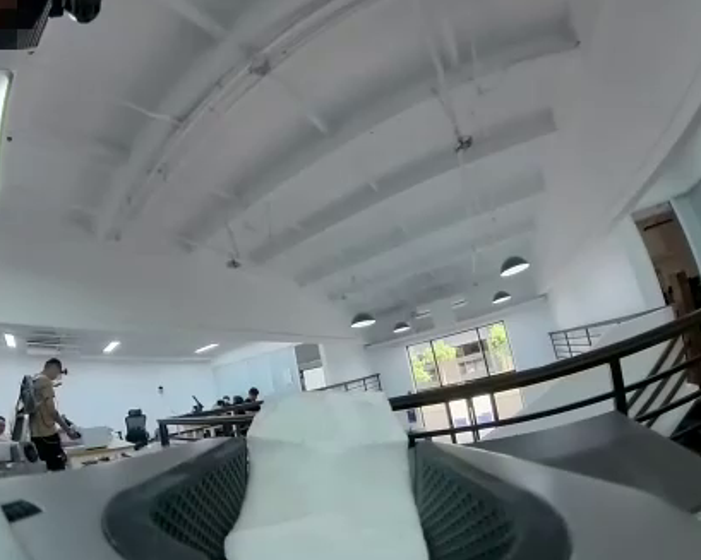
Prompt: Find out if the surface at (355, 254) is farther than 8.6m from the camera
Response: no

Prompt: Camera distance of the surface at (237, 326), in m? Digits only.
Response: 4.60

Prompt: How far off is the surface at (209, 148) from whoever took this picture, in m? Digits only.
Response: 2.60

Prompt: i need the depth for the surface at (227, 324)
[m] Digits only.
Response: 4.42

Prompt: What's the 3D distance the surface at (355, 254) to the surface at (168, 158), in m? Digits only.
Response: 4.20

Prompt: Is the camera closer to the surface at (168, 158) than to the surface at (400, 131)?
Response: yes

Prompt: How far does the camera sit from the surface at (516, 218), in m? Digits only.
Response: 5.38

